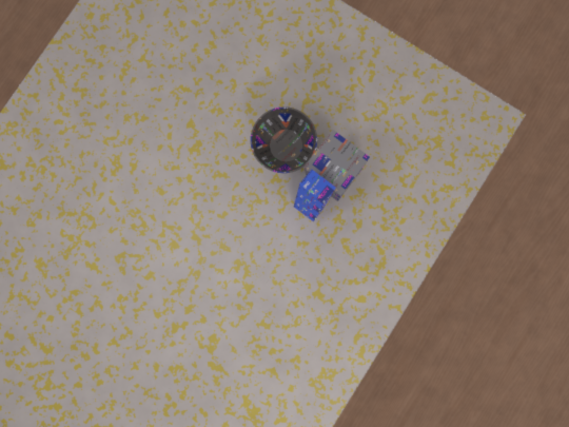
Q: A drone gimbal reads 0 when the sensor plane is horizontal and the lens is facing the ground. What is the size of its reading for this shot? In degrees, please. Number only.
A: 6
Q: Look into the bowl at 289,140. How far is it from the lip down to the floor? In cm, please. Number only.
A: 5
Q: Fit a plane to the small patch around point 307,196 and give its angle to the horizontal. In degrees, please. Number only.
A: 78
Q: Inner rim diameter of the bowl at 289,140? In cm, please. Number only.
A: 10
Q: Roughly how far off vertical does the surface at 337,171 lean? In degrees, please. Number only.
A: 90
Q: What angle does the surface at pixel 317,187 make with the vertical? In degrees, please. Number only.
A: 78
